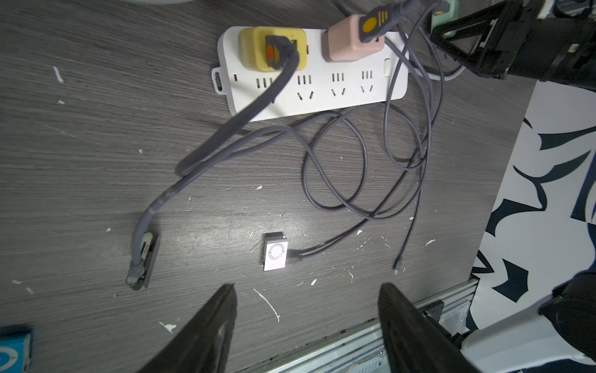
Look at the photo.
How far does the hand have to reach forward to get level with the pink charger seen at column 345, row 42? 149 mm
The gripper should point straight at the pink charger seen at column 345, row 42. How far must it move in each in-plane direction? right: 36 mm; up: 106 mm
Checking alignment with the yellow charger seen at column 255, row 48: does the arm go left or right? left
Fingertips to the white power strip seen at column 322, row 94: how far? 185 mm
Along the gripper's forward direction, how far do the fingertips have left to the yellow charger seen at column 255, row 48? 100 mm
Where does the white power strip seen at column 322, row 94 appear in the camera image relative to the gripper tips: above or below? above
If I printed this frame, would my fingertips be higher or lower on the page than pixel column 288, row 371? higher
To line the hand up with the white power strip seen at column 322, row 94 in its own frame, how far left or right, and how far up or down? right: 20 mm; up: 64 mm
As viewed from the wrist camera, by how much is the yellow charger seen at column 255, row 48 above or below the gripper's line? up: 98 mm
